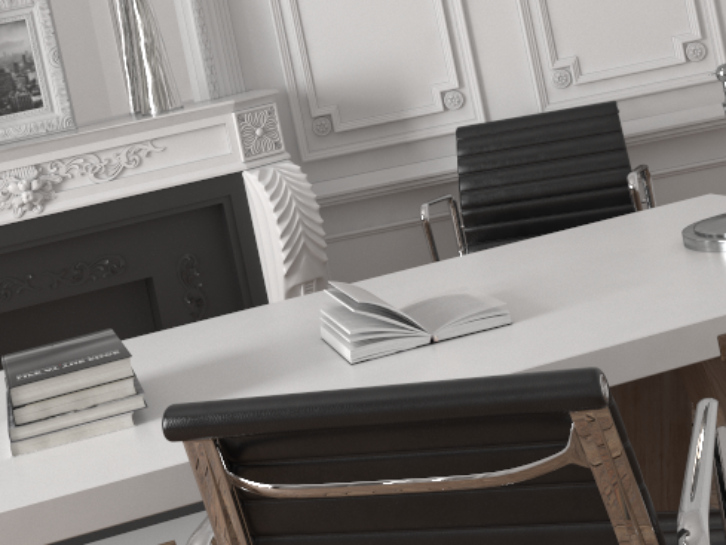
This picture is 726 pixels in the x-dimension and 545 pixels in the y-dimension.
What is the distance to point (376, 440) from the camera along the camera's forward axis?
142 centimetres

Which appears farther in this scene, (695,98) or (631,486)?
(695,98)

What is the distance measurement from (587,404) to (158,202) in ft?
8.13

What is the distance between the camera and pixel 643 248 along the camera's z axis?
2590mm

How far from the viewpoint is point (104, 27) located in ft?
12.7

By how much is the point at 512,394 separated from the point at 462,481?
0.35 feet

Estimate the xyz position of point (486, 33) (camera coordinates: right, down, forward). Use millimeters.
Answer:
(386, -739, 4052)

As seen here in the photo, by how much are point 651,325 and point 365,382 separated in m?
0.44

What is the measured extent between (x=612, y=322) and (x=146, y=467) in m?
0.76

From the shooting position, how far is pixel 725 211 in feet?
9.15

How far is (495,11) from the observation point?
4.04 meters

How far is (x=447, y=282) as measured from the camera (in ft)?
8.63

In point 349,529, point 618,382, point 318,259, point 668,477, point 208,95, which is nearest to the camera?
point 349,529

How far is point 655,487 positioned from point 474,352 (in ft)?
1.92

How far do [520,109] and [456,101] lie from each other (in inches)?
7.9

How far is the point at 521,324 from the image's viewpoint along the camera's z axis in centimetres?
221

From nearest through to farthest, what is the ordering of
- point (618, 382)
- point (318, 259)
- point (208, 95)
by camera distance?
point (618, 382)
point (318, 259)
point (208, 95)

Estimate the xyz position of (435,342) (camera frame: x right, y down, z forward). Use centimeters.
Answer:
(12, 11, 220)

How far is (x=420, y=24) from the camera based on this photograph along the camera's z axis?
13.3ft

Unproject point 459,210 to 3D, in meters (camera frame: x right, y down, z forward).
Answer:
(0.30, -0.20, 4.14)

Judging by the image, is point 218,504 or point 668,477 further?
point 668,477

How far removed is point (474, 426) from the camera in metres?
1.38
